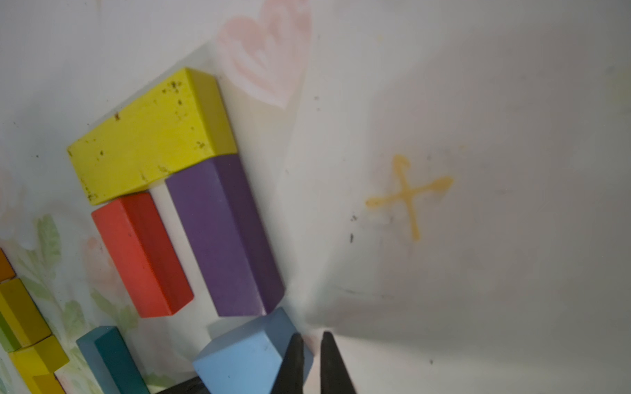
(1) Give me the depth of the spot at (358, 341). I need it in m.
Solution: 0.097
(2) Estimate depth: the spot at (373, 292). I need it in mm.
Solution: 89
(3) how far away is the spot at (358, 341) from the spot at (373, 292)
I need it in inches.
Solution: 1.0
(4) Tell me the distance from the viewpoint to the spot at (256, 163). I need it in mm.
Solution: 95
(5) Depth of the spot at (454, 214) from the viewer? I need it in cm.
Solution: 7.3
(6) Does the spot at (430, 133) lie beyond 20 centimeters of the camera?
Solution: No.
